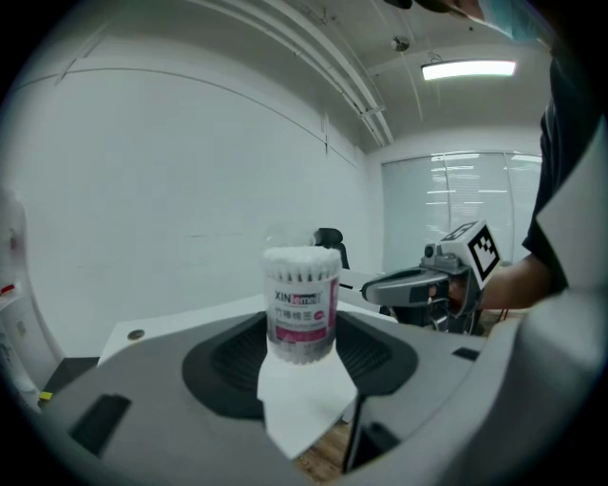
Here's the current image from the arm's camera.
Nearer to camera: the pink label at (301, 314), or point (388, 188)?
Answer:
The pink label at (301, 314).
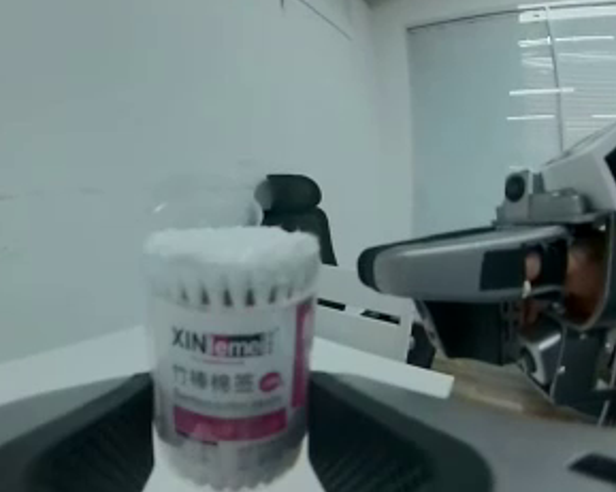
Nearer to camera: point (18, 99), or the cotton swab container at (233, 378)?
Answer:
The cotton swab container at (233, 378).
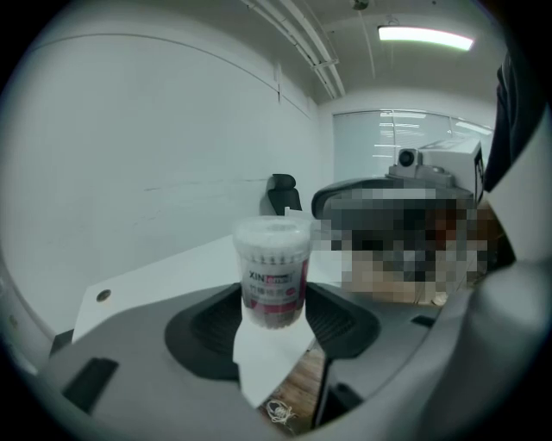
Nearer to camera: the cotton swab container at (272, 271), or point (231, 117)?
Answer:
The cotton swab container at (272, 271).
